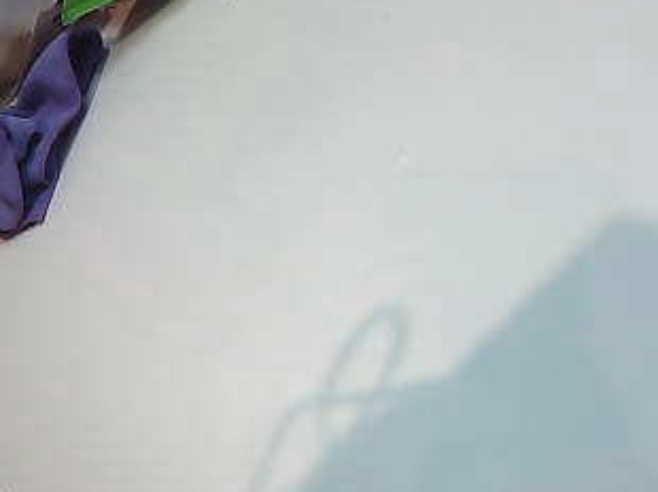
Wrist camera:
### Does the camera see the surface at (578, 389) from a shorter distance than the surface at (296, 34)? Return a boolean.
True

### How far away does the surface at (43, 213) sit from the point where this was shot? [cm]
About 73.1 centimeters

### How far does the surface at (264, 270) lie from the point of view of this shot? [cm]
About 48.7 centimeters

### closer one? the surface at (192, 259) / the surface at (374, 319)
The surface at (374, 319)

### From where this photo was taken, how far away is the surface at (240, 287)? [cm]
About 49.4 centimeters

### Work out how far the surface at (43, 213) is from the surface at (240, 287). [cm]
About 29.8 centimeters

